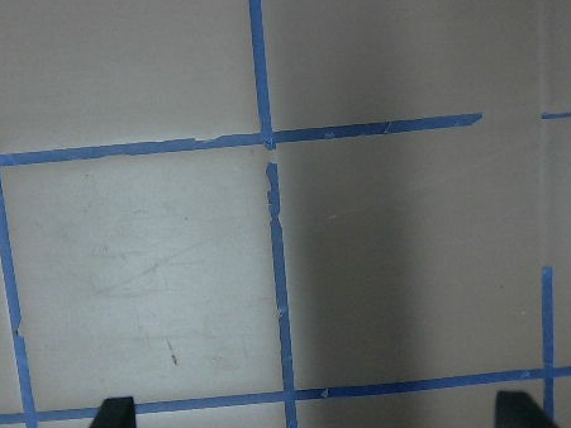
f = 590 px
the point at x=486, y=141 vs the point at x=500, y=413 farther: the point at x=486, y=141
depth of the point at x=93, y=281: 21 inches
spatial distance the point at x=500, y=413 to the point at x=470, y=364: 17 inches
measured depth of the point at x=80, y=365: 21 inches
